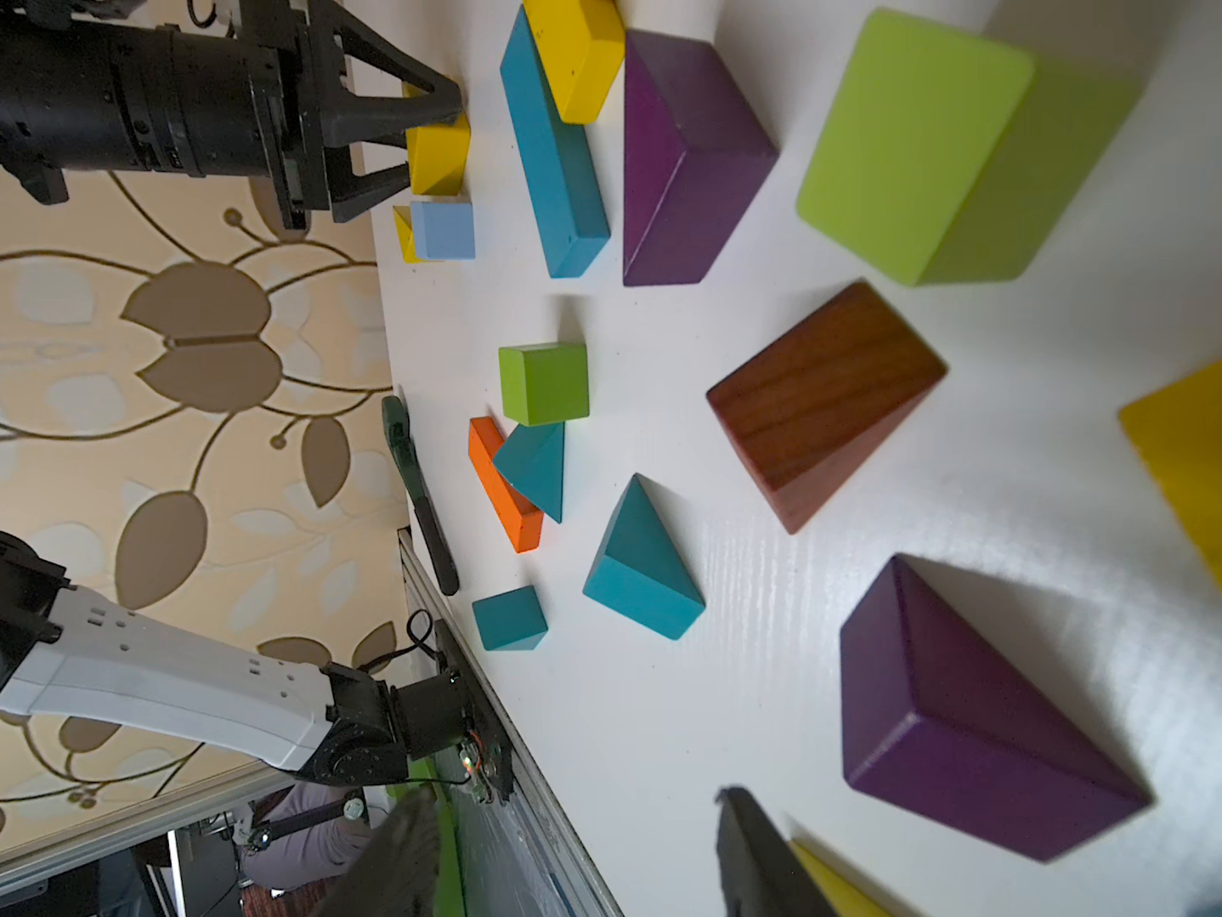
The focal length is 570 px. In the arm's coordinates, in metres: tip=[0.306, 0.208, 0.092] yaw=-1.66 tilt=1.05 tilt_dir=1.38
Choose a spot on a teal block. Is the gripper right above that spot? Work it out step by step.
Teal block: at (528, 461)
Spot straight below the gripper: (850, 681)
Error right in the picture: about -0.177 m
Error up in the picture: about -0.004 m
Picture right, in the arm's axes = (cos(yaw), sin(yaw)) = (cos(-1.66), sin(-1.66)) = (-0.089, -0.996)
Picture up, in the arm's axes = (-sin(yaw), cos(yaw)) = (0.996, -0.089)
Move = error right * picture right + error up * picture up = -0.177 * (-0.089, -0.996) + (-0.004) * (0.996, -0.089) = (0.012, 0.177) m
New position = tip + move = (0.306, 0.208) + (0.012, 0.177) = (0.318, 0.385) m
Length of the move = sqrt(0.012^2 + 0.177^2) = 0.177 m
Lined up (within 0.02 m)? 0.177 >= 0.02, so no
